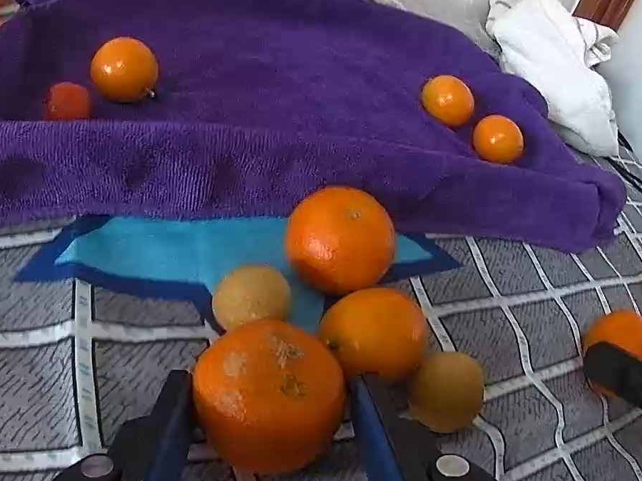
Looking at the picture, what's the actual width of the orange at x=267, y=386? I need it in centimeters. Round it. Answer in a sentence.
The orange at x=267, y=386 measures 4 cm across.
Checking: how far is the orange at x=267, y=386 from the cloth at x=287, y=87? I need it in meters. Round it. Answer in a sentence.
Between the orange at x=267, y=386 and the cloth at x=287, y=87, the distance is 0.19 m.
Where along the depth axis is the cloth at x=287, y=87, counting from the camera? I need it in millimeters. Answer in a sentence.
The cloth at x=287, y=87 sits 232 mm from the camera.
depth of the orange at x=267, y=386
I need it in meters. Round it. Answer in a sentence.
The distance between the lens and the orange at x=267, y=386 is 0.10 m.
